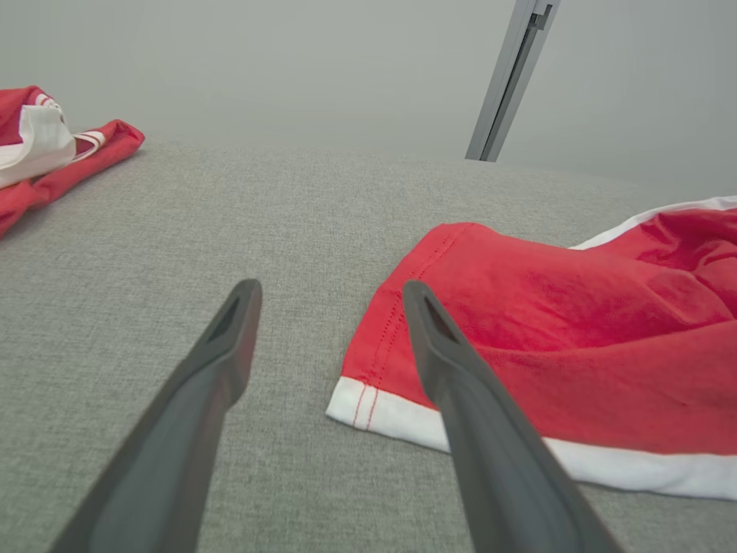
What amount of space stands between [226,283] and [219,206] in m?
0.082

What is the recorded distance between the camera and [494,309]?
178 mm

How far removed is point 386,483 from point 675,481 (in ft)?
0.389

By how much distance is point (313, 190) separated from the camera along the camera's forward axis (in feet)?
0.953

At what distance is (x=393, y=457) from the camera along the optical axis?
0.149 m

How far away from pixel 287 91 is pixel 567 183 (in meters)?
0.475

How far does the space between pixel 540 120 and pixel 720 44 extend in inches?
11.64

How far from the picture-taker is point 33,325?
0.166 meters

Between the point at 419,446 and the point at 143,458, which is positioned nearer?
the point at 143,458

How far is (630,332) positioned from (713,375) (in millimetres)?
32

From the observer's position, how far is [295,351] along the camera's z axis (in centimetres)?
17.6

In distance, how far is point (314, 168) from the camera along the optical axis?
322 mm

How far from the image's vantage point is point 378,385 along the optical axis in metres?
0.162

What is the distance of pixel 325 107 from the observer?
641 mm

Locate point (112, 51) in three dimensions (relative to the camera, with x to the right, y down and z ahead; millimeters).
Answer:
(-422, -373, 568)

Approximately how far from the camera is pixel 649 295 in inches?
6.79

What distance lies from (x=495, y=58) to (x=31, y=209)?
65.1 cm

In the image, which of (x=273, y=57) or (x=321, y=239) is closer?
(x=321, y=239)

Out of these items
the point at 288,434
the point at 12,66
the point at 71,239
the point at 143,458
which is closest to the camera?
the point at 143,458

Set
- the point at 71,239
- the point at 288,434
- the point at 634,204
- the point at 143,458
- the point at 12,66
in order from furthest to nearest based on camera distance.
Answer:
the point at 12,66
the point at 634,204
the point at 71,239
the point at 288,434
the point at 143,458

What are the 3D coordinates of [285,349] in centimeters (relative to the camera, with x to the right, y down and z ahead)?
(-3.9, 3.4, 17.6)

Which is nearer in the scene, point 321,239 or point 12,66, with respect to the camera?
point 321,239

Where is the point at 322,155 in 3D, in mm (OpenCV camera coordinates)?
(-43, -113, 346)
